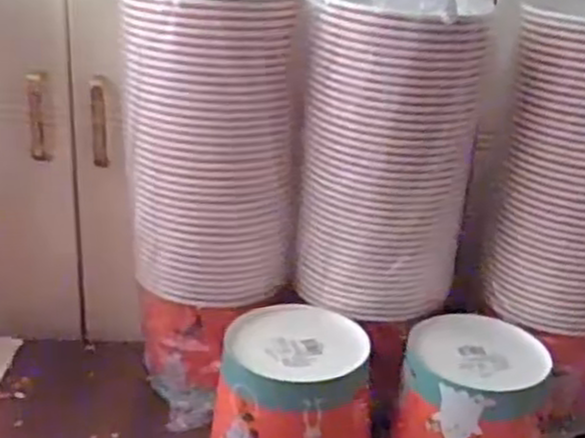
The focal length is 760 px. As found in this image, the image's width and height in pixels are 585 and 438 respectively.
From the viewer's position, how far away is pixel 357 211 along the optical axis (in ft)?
2.322

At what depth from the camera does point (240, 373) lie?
2.188ft

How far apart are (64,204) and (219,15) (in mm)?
393

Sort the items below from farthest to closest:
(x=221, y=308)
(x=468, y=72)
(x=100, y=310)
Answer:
(x=100, y=310) → (x=221, y=308) → (x=468, y=72)

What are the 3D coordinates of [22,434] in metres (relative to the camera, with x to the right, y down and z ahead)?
(-0.271, 0.218, 0.788)

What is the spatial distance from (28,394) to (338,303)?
1.201 feet

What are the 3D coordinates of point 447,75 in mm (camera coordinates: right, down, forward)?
(133, -124, 645)

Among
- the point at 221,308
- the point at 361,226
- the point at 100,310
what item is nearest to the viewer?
the point at 361,226

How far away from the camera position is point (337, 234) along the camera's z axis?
0.728 metres

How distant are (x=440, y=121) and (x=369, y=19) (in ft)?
0.361

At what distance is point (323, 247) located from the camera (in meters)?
0.744

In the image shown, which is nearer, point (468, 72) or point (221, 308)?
point (468, 72)

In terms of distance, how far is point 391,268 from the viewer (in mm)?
734

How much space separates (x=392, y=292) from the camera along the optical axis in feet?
2.461

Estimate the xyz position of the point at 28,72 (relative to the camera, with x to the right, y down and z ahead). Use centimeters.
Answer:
(-29.8, -16.7, 88.3)

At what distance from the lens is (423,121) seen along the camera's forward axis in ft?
2.177

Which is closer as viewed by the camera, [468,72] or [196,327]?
[468,72]

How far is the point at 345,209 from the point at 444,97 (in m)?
0.141

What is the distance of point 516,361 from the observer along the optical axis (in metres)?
0.704

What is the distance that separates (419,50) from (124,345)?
572 mm

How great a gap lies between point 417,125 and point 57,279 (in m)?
0.537

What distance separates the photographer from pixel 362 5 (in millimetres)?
633

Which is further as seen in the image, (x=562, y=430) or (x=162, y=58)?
(x=562, y=430)
